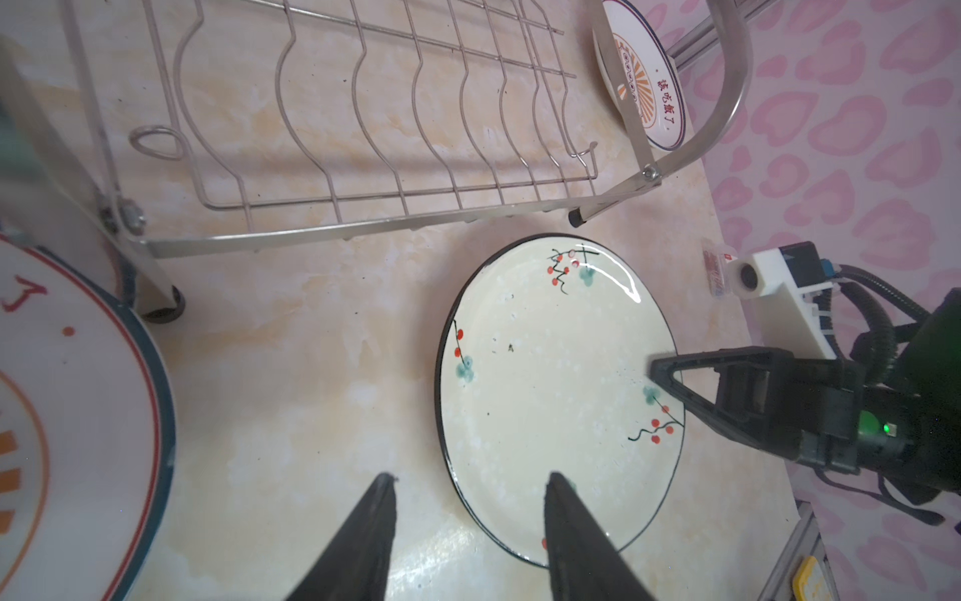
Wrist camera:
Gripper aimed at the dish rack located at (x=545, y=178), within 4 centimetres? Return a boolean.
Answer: false
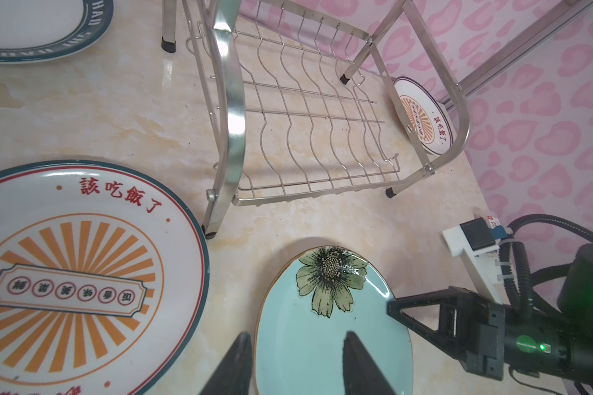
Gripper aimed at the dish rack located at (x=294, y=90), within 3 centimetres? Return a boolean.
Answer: false
